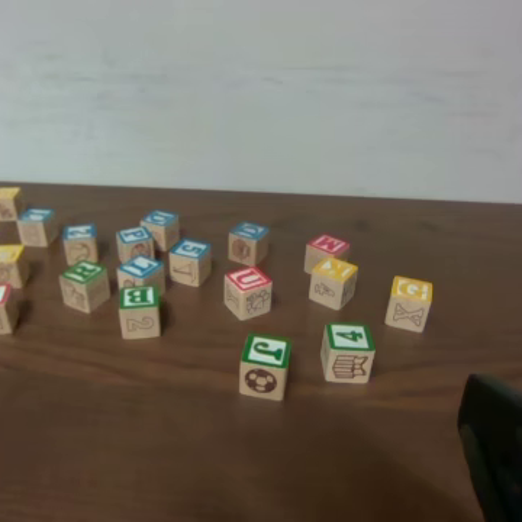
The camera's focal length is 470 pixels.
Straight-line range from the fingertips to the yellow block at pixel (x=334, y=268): 12.8 inches.
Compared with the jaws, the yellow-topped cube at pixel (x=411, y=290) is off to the right.
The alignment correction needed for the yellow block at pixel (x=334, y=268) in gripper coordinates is 4.1 inches right and 4.1 inches down.
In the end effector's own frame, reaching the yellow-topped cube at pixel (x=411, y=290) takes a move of 6.3 inches right, 4.2 inches down and 10.2 inches forward.
